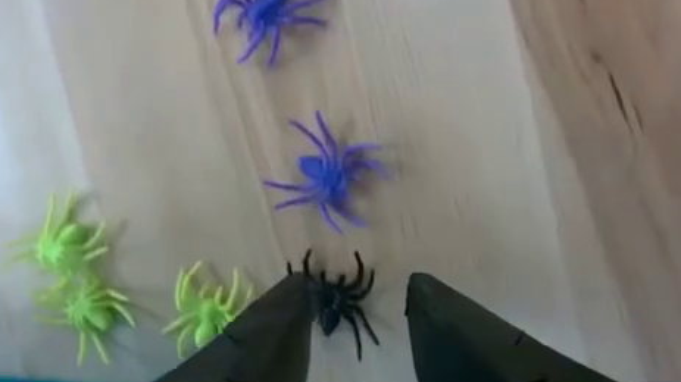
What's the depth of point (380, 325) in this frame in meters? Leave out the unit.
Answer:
0.138
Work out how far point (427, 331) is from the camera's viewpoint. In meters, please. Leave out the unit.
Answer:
0.090
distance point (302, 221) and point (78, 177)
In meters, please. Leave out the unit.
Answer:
0.073
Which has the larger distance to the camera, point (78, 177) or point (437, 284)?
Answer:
point (78, 177)
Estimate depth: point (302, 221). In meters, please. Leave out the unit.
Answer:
0.139
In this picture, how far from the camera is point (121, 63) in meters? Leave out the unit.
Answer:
0.143
